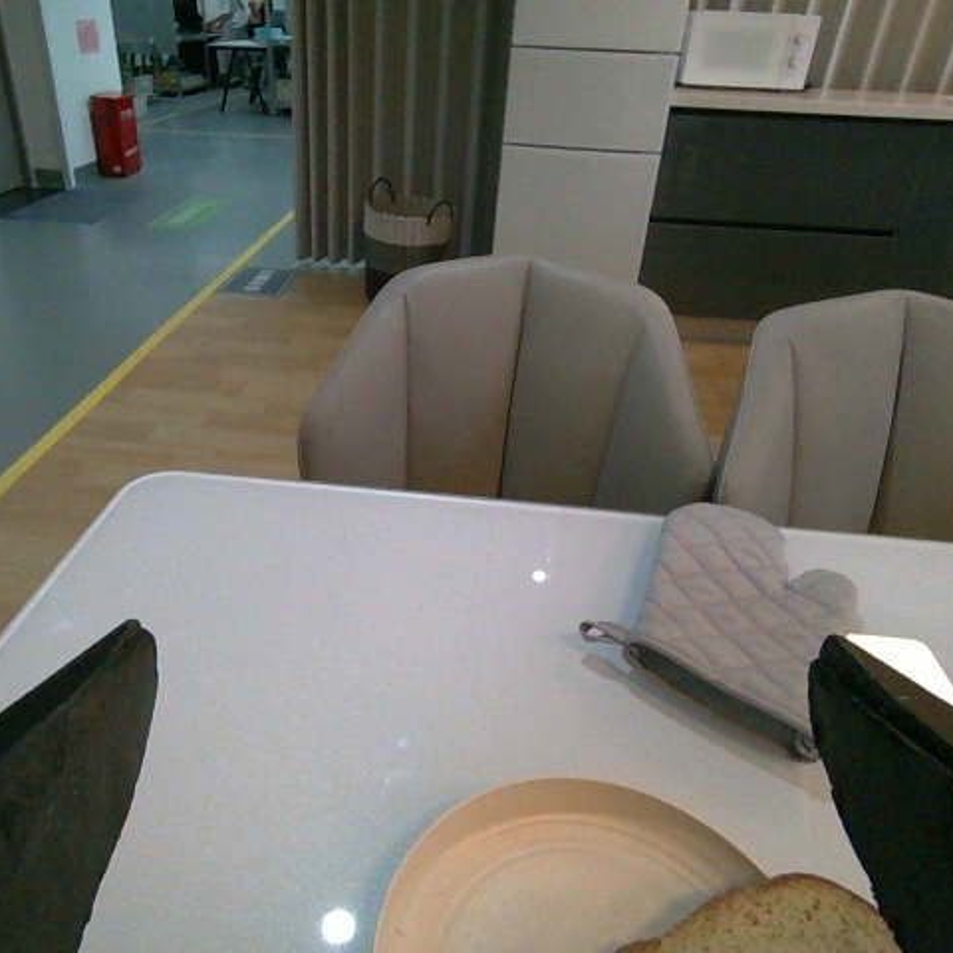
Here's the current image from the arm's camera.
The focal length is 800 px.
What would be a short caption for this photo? Oven mitt and bread on a table
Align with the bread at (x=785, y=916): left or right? right
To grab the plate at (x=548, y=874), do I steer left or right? right
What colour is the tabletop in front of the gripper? White
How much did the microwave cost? I can't tell the microwave's price from the photo.
